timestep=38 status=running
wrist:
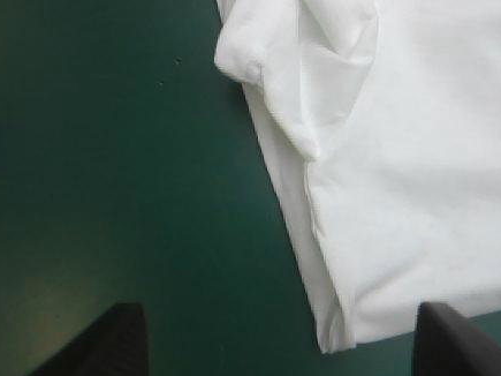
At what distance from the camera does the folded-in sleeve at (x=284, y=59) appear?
About 25.4 centimetres.

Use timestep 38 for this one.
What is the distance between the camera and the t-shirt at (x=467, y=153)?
About 27.9 centimetres.

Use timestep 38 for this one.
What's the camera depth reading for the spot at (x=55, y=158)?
About 29.6 centimetres.

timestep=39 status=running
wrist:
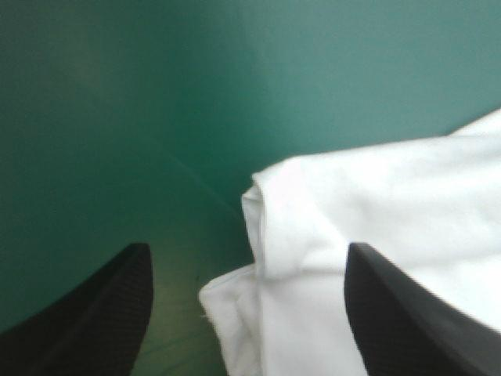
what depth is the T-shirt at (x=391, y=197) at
About 16.3 centimetres.

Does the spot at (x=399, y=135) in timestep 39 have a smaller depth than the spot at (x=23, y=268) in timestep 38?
Yes.

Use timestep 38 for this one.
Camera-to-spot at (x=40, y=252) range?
About 29.3 centimetres.

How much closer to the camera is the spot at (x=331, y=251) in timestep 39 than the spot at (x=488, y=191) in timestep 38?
11.2 centimetres.

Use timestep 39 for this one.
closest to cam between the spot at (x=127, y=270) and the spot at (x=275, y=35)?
The spot at (x=127, y=270).

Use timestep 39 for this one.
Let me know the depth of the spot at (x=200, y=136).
About 18.7 centimetres.

